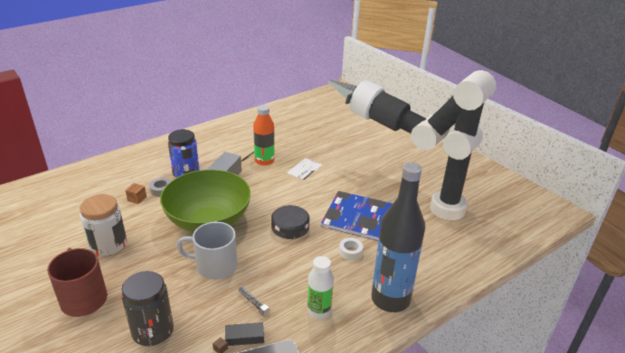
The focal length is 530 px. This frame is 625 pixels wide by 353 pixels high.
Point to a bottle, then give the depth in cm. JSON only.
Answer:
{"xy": [399, 246], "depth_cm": 90.8}

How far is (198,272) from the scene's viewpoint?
1.067 metres

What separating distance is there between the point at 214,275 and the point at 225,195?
25.3 cm

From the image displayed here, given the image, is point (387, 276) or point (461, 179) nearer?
point (387, 276)

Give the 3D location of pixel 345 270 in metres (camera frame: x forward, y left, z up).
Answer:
(1.089, -0.068, -0.192)

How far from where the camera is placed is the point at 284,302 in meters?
1.011

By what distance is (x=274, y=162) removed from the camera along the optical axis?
1413 millimetres

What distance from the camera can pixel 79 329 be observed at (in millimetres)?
940

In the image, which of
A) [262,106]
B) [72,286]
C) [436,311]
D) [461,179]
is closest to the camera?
[72,286]

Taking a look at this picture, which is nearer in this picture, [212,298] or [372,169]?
[212,298]

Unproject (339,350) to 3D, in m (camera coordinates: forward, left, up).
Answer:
(0.926, -0.047, -0.303)

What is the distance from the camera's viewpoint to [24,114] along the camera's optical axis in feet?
6.941

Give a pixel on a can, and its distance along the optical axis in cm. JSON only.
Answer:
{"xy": [290, 222], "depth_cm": 115.4}

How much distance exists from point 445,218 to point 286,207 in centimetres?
36.3

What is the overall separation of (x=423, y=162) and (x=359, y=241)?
39.5cm

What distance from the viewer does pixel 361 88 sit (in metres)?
1.230

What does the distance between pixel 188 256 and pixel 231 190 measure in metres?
0.226

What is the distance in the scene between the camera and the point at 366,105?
1221mm

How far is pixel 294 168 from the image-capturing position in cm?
138.9
